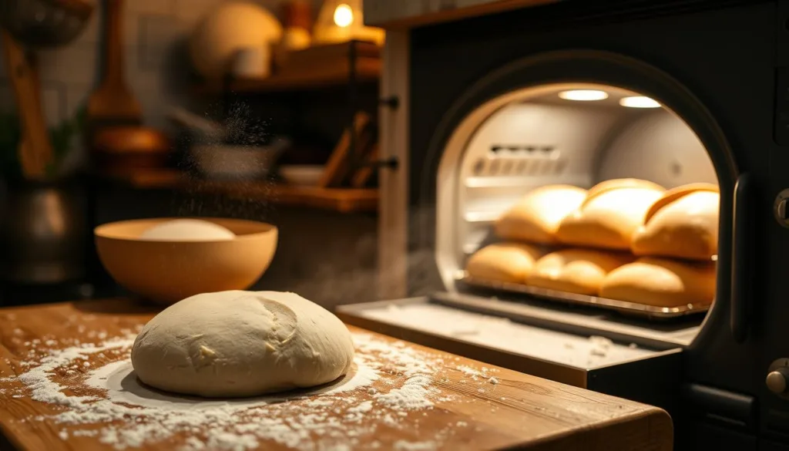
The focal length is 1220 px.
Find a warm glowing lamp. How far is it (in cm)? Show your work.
Location: (584, 95)
Endpoints: (559, 95), (607, 95)
Size in the image = 607 - 559 = 48 px
Physical size ≈ 7.3 cm
Distance from the camera = focal length * physical size / size in the image = 1220 * 7.3 / 48 = 185.5 cm
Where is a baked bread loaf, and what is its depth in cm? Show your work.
Location: (661, 283)
Endpoints: (602, 284), (715, 281)
Size in the image = sqrt((715 - 602)^2 + (284 - 281)^2) = 113 px
Physical size ≈ 14.9 cm
Distance from the camera = focal length * physical size / size in the image = 1220 * 14.9 / 113 = 160.9 cm
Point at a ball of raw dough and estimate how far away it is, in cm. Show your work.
Location: (242, 344)
Endpoints: (132, 349), (351, 341)
Size in the image = sqrt((351 - 132)^2 + (349 - 341)^2) = 219 px
Physical size ≈ 22.5 cm
Distance from the camera = focal length * physical size / size in the image = 1220 * 22.5 / 219 = 125.3 cm
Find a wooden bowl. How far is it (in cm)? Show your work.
Location: (186, 259)
Endpoints: (100, 259), (272, 257)
Size in the image = sqrt((272 - 100)^2 + (259 - 257)^2) = 172 px
Physical size ≈ 22.0 cm
Distance from the camera = focal length * physical size / size in the image = 1220 * 22.0 / 172 = 156.0 cm
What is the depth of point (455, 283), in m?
1.901
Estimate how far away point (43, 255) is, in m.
2.690
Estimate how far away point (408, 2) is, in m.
1.829
